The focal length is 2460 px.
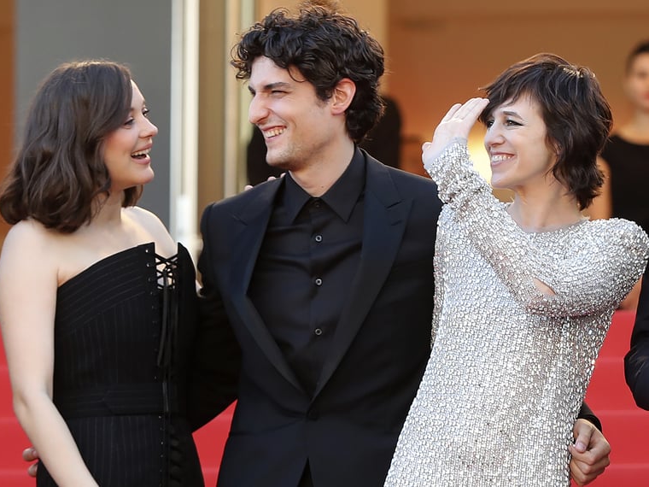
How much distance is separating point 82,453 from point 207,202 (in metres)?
8.86

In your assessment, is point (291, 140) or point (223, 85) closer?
point (291, 140)

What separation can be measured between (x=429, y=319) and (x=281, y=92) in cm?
79

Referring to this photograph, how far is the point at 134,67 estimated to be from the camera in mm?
13428

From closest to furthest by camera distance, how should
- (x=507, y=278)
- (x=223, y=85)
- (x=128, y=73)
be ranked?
(x=507, y=278) < (x=128, y=73) < (x=223, y=85)

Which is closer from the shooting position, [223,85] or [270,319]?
[270,319]

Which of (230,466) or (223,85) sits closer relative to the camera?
(230,466)

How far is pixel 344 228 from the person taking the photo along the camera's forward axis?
645 centimetres

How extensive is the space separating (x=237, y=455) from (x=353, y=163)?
0.96m

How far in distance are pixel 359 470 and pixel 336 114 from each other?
121cm

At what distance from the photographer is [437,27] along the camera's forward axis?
18736mm

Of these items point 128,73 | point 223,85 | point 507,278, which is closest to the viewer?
point 507,278

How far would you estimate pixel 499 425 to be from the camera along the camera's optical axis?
545cm

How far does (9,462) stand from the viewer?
9.19 meters

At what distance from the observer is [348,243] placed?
6379 mm

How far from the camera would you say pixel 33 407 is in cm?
574

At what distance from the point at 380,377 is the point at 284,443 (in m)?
0.29

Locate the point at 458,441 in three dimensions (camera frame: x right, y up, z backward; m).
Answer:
(0.30, -0.44, -5.49)

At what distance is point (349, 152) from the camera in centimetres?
680

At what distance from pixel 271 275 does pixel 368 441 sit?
600mm

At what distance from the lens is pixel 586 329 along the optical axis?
5618 millimetres

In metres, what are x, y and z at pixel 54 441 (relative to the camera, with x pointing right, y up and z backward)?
(-0.63, -0.46, -5.75)

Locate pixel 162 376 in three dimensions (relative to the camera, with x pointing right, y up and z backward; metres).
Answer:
(-0.41, -0.34, -6.25)
